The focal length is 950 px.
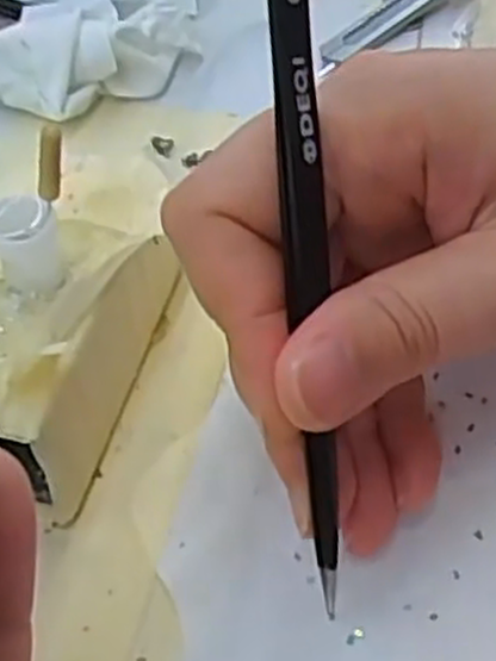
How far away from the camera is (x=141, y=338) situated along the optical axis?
22.7 centimetres

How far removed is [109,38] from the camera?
0.936 ft

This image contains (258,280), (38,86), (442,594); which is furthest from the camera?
(38,86)

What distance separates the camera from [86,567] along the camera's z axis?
198 millimetres

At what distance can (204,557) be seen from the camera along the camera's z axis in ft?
0.644

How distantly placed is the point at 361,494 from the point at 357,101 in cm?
7.6

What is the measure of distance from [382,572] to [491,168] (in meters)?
0.083

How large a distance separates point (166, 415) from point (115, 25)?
0.131m

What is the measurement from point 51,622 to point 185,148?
5.61 inches

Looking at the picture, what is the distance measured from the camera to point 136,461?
0.213 metres

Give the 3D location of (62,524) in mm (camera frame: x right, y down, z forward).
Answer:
(-38, 41, 204)

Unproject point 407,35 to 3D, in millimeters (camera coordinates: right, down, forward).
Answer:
(53, -97, 310)

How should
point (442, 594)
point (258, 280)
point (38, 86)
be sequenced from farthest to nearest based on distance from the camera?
point (38, 86)
point (442, 594)
point (258, 280)

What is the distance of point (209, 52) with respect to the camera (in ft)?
1.023

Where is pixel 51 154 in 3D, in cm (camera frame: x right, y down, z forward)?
(-3.7, -3.3, 18.6)

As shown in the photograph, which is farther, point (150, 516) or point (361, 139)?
point (150, 516)

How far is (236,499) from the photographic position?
0.202 m

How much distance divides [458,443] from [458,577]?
3.2 centimetres

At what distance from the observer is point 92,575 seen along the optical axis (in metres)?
0.197

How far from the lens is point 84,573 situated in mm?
197

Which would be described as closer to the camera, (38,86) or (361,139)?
(361,139)

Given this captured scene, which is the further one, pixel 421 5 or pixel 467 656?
pixel 421 5

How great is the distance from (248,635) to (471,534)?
50mm
